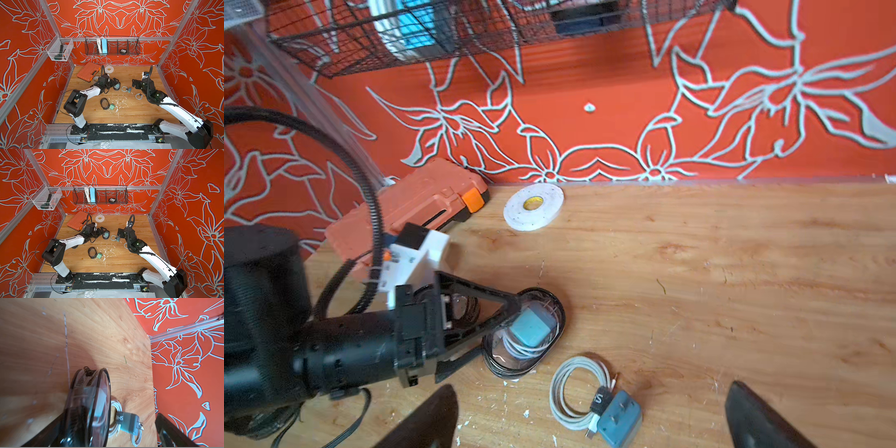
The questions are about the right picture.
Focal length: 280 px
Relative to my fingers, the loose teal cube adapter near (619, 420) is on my right.
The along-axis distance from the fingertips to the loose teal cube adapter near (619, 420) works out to 0.097 meters.
